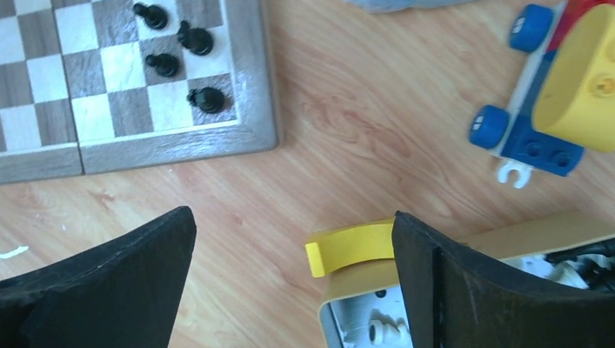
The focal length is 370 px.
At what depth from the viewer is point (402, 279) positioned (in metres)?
0.133

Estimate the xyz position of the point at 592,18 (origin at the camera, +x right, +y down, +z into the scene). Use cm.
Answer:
(13.4, -7.3, 17.4)

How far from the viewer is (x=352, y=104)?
0.855ft

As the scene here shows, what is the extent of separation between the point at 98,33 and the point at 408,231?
246 mm

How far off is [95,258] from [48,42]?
23.3cm

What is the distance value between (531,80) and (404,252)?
156mm

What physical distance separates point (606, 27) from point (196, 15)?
0.222 m

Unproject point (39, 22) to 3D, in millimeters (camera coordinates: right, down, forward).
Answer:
(-187, -106, 257)

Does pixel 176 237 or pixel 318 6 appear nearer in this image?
pixel 176 237

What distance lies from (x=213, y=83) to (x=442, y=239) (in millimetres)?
188

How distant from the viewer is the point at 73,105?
0.260 m

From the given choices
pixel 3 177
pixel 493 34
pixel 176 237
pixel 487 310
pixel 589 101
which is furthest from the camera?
pixel 3 177

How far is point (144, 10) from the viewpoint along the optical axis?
0.748 ft

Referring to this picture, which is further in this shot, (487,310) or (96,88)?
(96,88)

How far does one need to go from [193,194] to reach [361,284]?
141mm

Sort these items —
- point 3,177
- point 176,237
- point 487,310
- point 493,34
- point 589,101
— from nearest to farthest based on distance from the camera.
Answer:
1. point 487,310
2. point 176,237
3. point 589,101
4. point 493,34
5. point 3,177

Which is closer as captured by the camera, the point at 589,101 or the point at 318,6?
the point at 589,101

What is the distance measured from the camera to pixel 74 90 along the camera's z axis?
25.9 cm

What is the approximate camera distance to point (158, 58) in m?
0.233

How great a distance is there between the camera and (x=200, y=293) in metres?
0.293

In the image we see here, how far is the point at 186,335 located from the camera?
11.77 inches

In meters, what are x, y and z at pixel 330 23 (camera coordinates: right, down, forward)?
(0.016, -0.103, 0.256)

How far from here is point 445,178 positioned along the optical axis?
0.847 feet
